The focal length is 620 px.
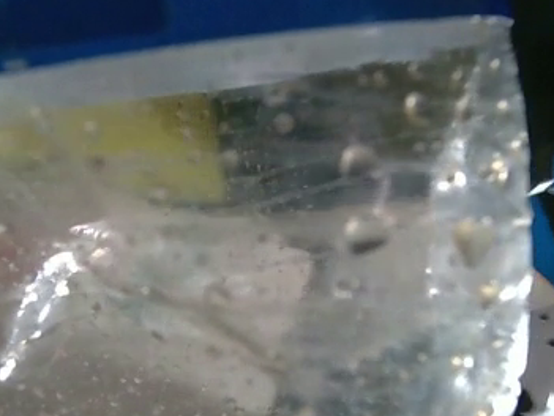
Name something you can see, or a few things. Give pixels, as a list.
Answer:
- clear plastic bottle (182, 304)

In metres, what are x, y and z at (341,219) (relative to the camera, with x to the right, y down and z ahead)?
(0.005, 0.001, 0.053)

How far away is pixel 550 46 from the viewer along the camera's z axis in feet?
0.32

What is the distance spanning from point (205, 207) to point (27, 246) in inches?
0.61

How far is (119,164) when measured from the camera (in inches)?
1.97

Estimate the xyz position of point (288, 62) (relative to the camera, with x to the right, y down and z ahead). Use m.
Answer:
(0.001, -0.011, 0.050)

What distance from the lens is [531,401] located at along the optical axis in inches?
13.03

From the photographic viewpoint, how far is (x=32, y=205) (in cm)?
5.1

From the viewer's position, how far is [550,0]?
9.7 centimetres

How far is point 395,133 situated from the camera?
0.05 m

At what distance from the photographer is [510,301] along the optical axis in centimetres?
6.4

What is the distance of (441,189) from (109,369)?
0.108 feet

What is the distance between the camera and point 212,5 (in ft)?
0.15
